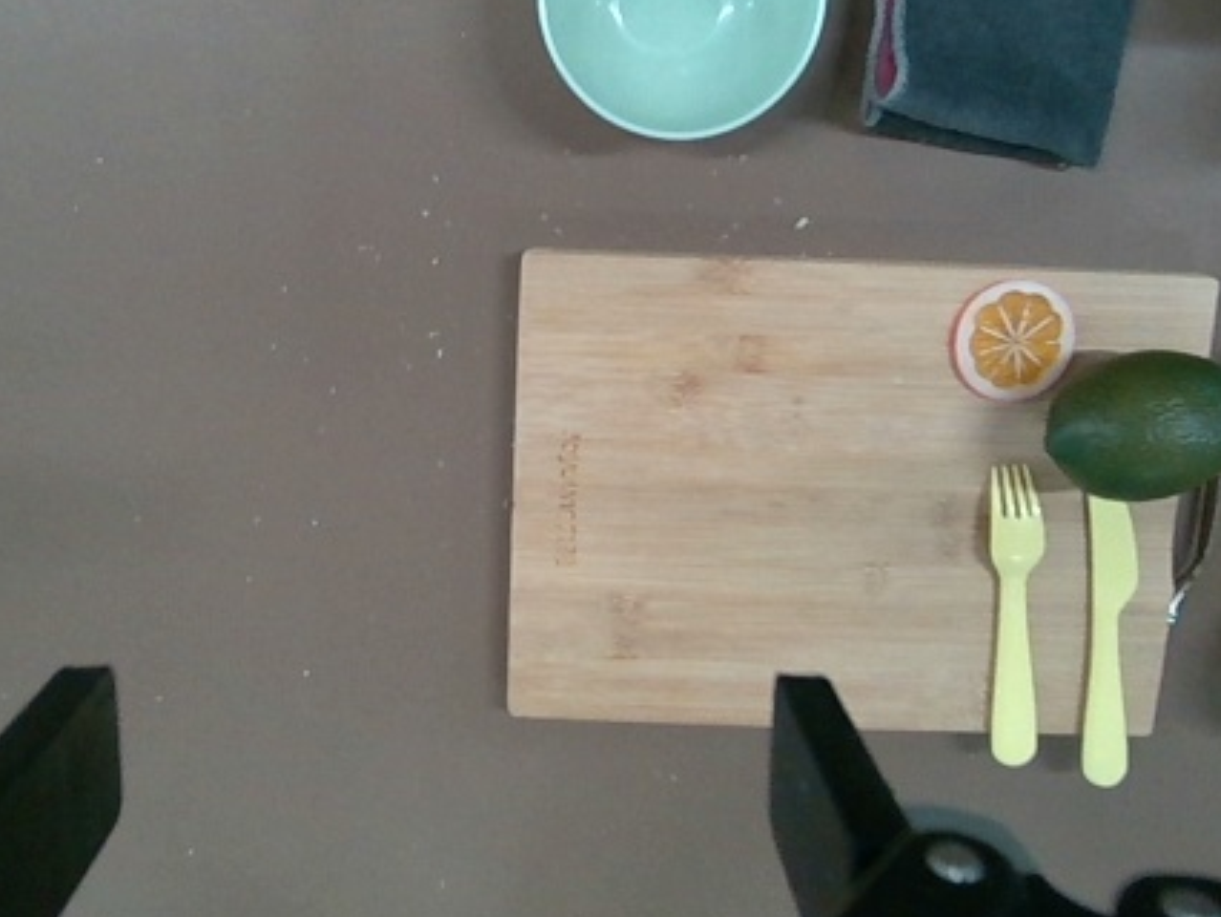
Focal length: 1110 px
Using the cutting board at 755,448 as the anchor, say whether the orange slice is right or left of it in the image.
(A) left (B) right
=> B
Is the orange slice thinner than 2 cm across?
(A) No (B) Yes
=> A
